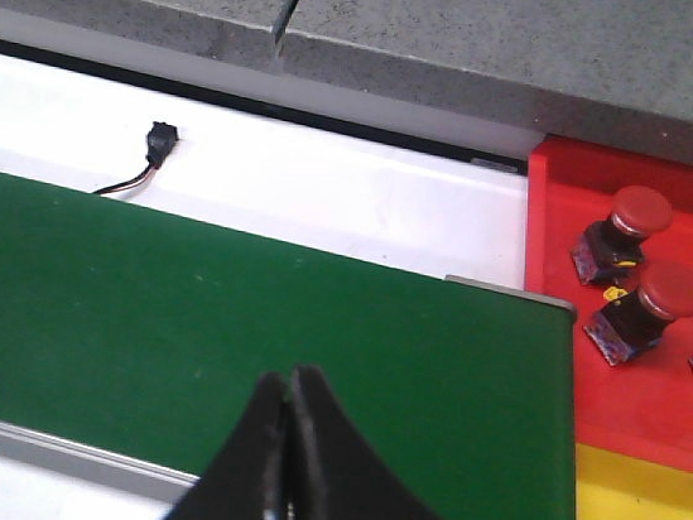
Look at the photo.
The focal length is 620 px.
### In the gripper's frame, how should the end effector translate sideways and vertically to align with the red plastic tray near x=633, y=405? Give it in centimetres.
Go 21.7 cm to the right and 15.9 cm down.

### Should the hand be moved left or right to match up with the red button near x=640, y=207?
I'd say right.

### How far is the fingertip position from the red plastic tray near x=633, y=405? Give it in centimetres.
It measures 35.5 cm.

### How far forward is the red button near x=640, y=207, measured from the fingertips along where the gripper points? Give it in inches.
11.0 in more.

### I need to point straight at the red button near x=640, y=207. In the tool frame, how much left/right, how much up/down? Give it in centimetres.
Aligning the claw with the red button near x=640, y=207 in the gripper's own frame takes 22.4 cm to the right and 4.3 cm down.

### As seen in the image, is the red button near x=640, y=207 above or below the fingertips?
In the image, the red button near x=640, y=207 is above the fingertips.

